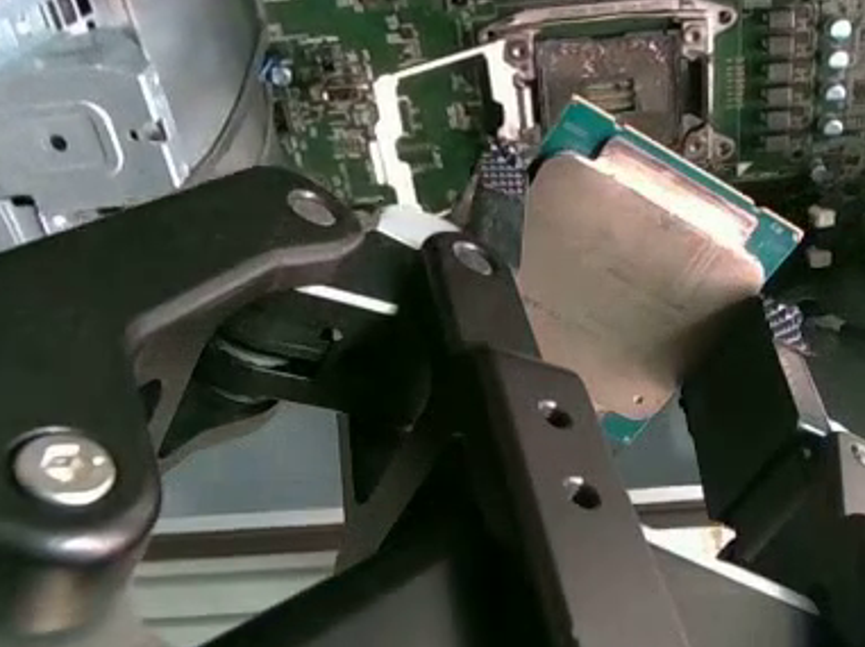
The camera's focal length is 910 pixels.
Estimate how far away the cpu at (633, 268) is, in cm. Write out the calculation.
Actual size ≈ 3.8 cm
Edges: (529, 175), (710, 336)
Size in the image = sqrt((710 - 529)^2 + (336 - 175)^2) = 242 px
Distance = focal length * actual size / size in the image = 910 * 3.8 / 242 = 14.3 cm
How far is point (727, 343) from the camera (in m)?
0.145
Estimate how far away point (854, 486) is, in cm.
11.2
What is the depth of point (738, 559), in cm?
12.4
